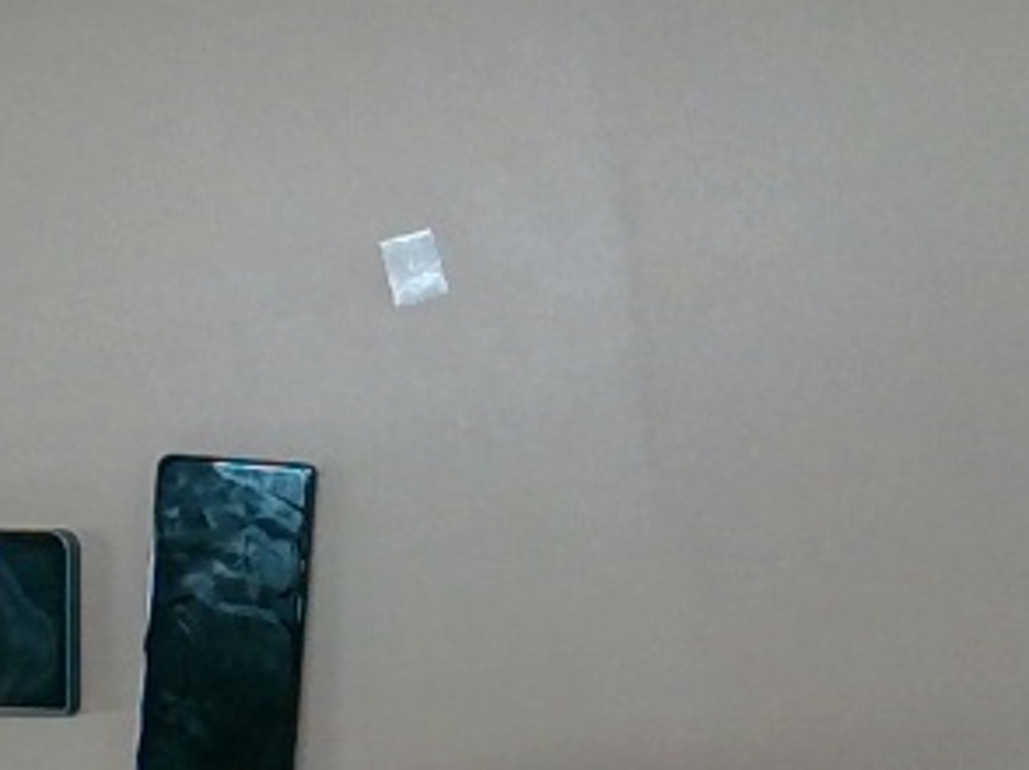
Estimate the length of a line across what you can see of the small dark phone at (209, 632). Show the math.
Actual span ≈ 7.0 cm
Endpoints: (149, 628), (302, 639)
Span in the image = √((302 − 149)² + (639 − 628)²) = 153 px
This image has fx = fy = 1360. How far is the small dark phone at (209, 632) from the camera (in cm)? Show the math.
Distance from the camera = focal length × actual span / span in the image = 1360 × 7.0 / 153 = 62.2 cm
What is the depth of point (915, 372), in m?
0.59
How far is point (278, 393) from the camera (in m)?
0.61
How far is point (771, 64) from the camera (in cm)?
58.6
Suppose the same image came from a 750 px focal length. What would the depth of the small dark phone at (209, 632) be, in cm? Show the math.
Distance from the camera = focal length × actual span / span in the image = 750 × 7.0 / 153 = 34.3 cm
